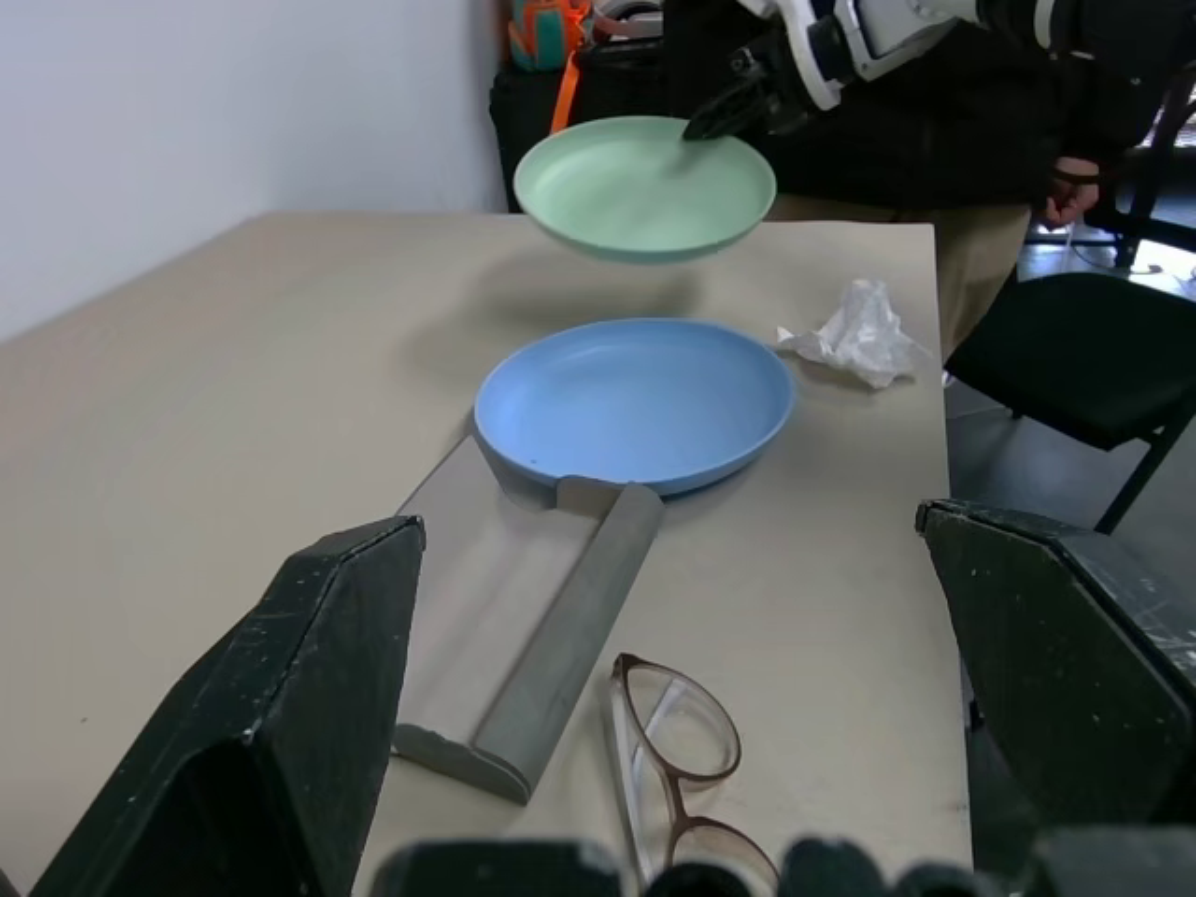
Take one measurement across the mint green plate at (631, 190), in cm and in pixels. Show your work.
Actual size: about 18.2 cm
Edges: (516, 190), (774, 190)
Apparent size = 774 - 516 = 258 px
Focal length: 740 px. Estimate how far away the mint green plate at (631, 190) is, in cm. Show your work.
Depth = focal length * actual size / apparent size = 740 * 18.2 / 258 = 52.2 cm
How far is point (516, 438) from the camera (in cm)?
42.0
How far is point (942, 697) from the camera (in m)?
0.28
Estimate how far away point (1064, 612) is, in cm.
7.2
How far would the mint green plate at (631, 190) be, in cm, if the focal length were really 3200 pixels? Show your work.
Depth = focal length * actual size / apparent size = 3200 * 18.2 / 258 = 225.7 cm
